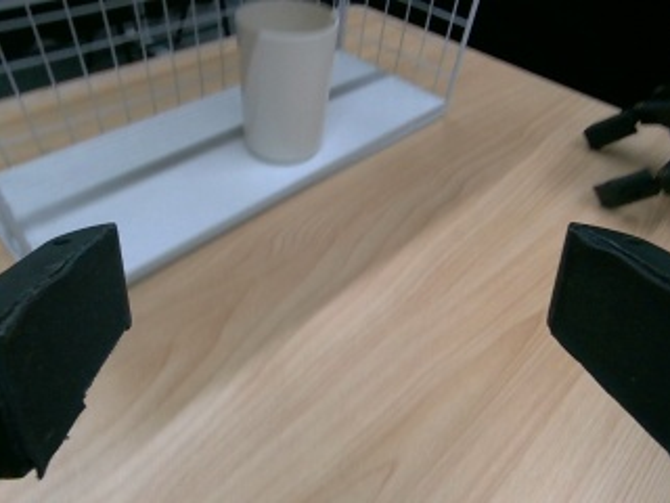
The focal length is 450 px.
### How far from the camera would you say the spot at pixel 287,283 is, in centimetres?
29.6cm or so.

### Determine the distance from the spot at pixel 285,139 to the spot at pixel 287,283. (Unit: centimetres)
It's about 11.4cm.

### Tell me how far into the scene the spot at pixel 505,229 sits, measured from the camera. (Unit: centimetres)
The camera is 36.4cm from the spot at pixel 505,229.

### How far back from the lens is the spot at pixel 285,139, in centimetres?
It's 34.0cm away.

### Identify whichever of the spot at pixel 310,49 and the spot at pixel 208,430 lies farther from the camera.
My answer is the spot at pixel 310,49.

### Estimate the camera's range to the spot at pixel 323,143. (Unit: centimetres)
Its depth is about 38.7cm.

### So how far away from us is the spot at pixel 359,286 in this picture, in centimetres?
30.2cm from the camera.

